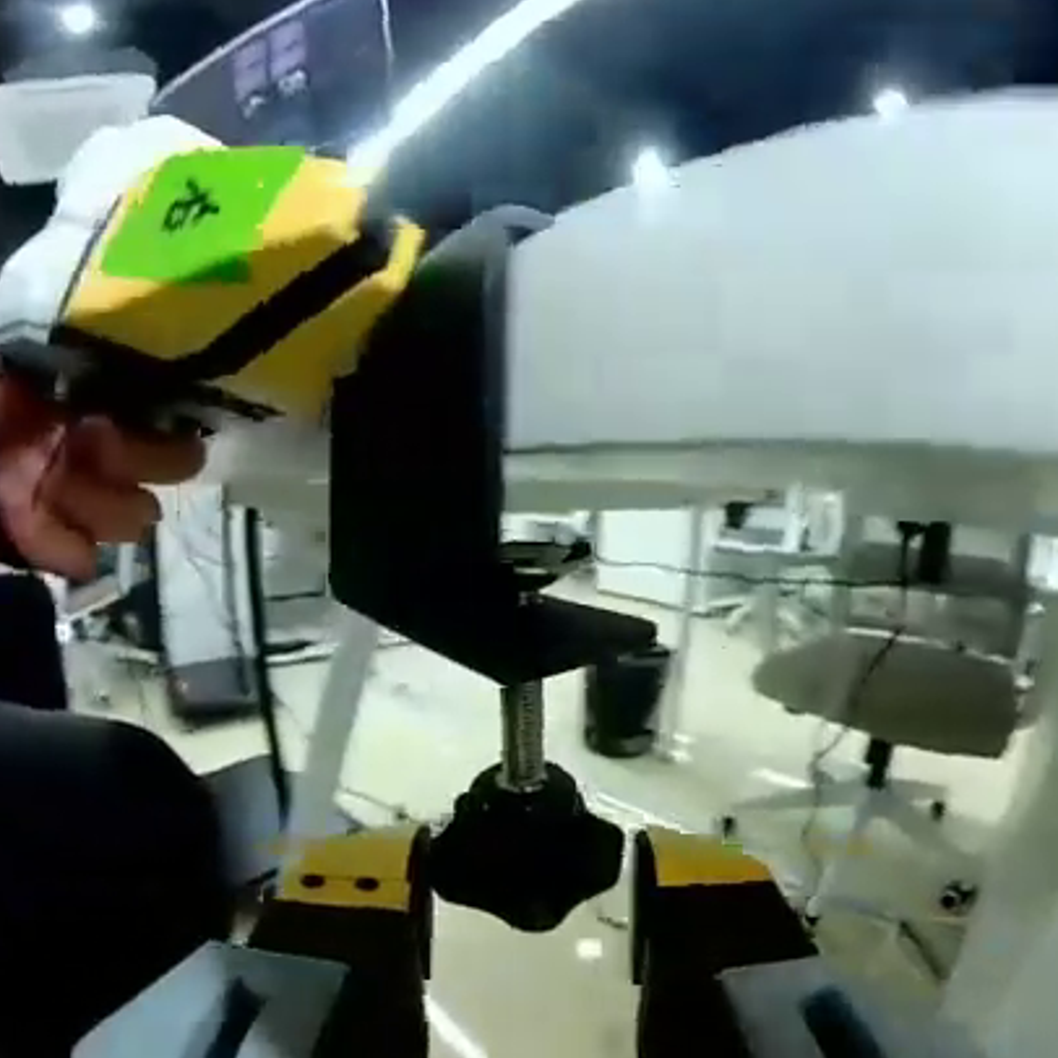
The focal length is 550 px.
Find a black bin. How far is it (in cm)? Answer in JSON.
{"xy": [626, 686], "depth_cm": 139.7}
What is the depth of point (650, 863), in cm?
8.5
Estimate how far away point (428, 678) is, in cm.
198.0
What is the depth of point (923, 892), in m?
0.725
